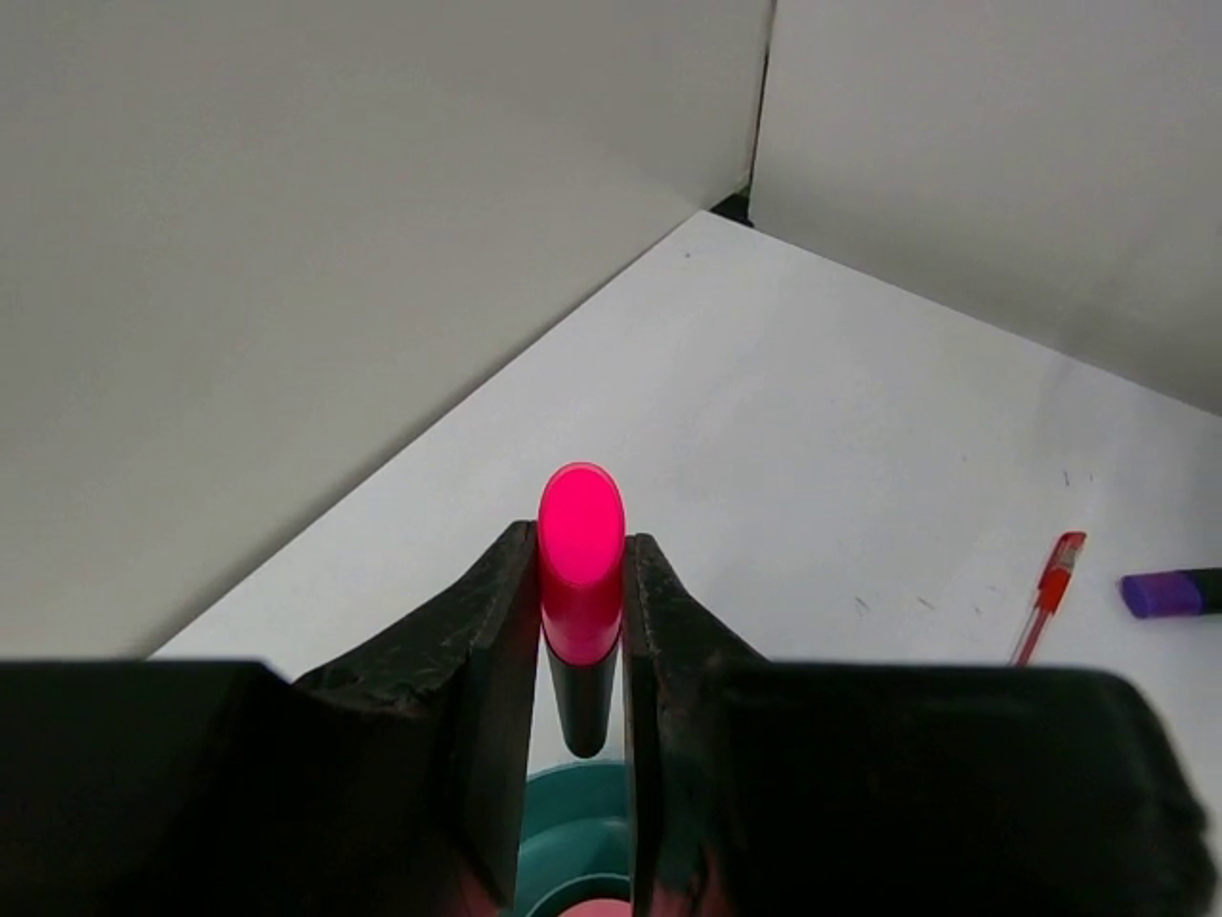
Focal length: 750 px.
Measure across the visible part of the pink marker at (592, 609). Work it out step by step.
Actual size ≈ 1.1 cm
Opposite edges: (543, 609), (621, 609)
Size in pixels = 621 − 543 = 78 px
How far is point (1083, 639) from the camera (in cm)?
41.5
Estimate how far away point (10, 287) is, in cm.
27.1
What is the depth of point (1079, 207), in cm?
54.9
